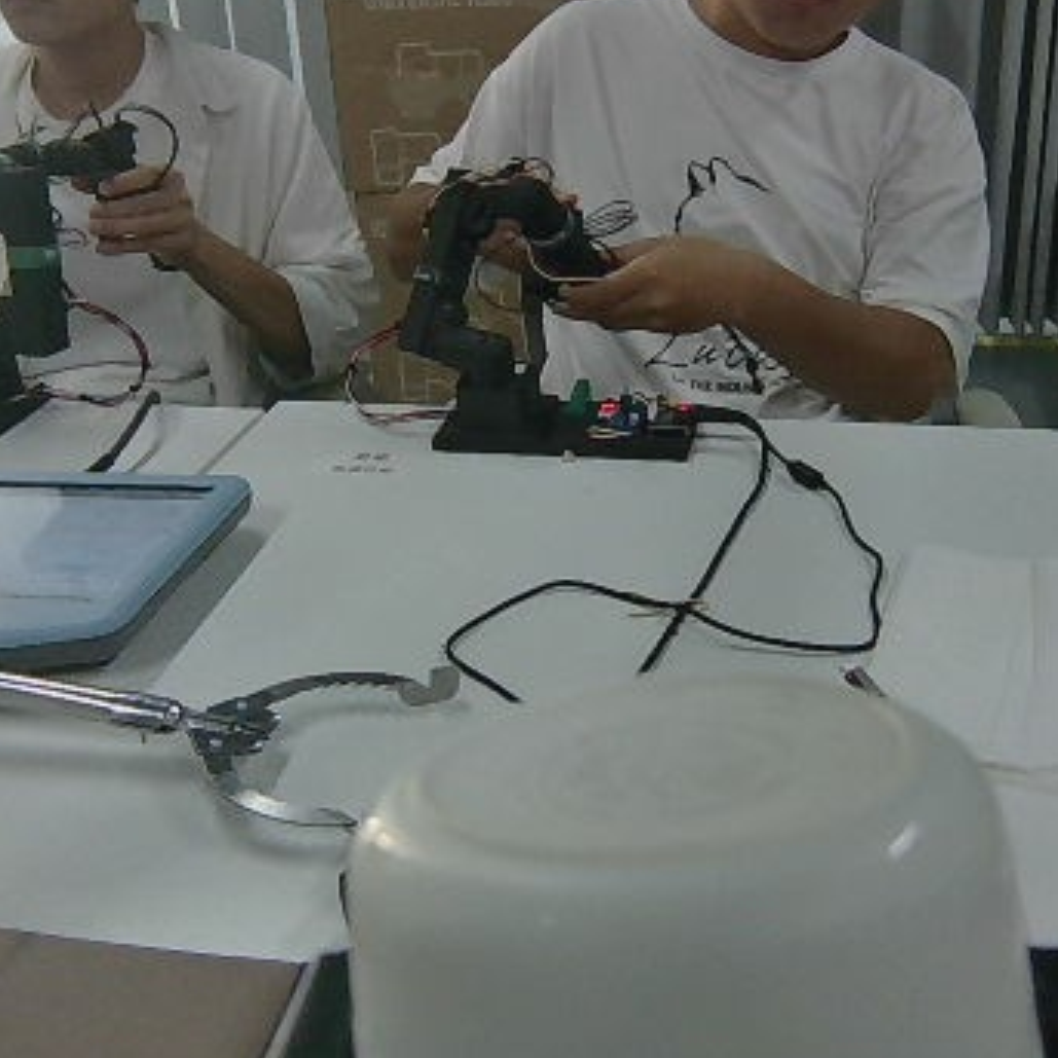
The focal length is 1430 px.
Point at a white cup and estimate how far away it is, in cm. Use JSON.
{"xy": [692, 948], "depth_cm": 10.5}
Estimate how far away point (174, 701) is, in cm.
75.6
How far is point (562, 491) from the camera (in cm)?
103.0
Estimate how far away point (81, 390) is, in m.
1.249
